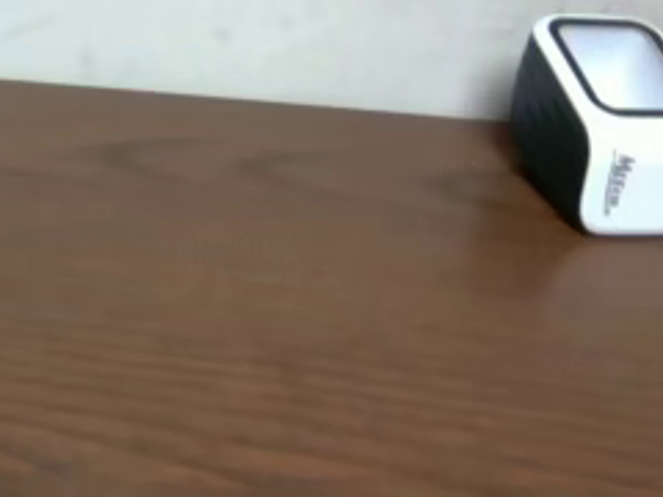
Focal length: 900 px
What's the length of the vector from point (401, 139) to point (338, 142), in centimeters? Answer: 4.5cm
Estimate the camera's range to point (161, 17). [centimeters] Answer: 58.2cm
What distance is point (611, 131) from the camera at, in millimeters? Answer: 505mm
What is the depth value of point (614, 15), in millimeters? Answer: 625mm
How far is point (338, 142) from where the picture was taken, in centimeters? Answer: 57.7cm
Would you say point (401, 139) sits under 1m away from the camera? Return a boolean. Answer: True
